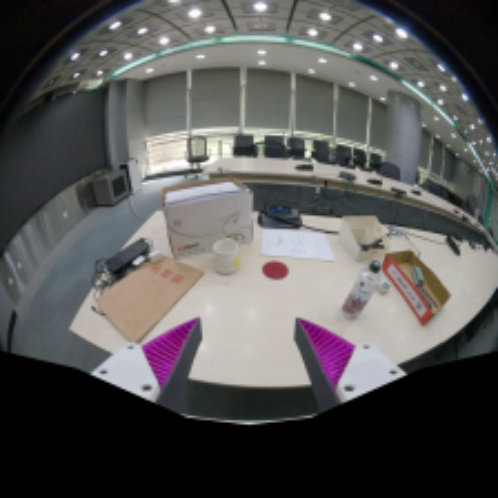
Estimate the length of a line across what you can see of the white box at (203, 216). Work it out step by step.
True size ≈ 30.8 cm
Edges: (167, 224), (252, 207)
Size in the image = √((252 − 167)² + (224 − 207)²) = 87 px
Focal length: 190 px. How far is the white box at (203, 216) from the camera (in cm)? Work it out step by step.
Depth = focal length × true size / size in the image = 190 × 30.8 / 87 = 67.3 cm
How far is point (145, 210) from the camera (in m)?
2.924
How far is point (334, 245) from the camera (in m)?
0.801
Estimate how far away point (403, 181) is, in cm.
320.3
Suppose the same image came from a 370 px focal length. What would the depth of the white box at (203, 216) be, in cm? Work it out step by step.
Depth = focal length × true size / size in the image = 370 × 30.8 / 87 = 131.0 cm
